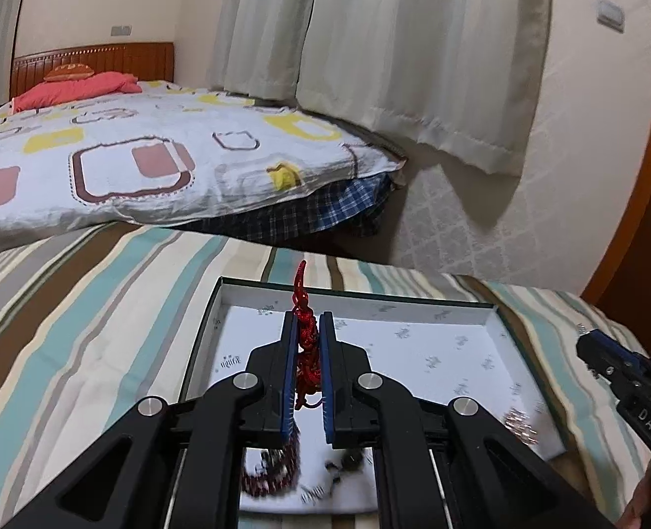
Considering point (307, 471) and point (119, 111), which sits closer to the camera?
point (307, 471)

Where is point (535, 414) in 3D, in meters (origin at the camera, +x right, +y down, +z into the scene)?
(0.222, 0.161, 0.237)

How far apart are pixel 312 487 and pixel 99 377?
7.53 inches

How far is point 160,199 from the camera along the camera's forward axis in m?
0.485

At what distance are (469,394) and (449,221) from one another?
75.4cm

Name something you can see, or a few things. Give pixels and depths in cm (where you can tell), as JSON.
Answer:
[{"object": "red knotted cord charm", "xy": [307, 353]}, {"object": "green tray", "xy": [205, 348], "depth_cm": 24.4}]

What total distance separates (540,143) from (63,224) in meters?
1.088

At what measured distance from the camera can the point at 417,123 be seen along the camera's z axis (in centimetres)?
82.7

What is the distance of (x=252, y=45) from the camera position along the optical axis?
3.492 feet

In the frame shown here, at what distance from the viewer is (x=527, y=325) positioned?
14.19 inches

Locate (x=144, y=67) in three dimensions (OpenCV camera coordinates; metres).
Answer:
(-1.417, -1.544, 1.732)

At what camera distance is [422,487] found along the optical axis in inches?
1.66

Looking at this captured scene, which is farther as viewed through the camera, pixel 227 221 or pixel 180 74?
pixel 180 74

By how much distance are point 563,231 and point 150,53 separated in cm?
279.5

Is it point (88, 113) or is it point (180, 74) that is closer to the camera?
point (88, 113)

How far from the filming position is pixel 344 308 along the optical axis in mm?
323

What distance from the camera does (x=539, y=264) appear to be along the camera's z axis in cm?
75.4

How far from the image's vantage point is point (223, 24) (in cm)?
118.2
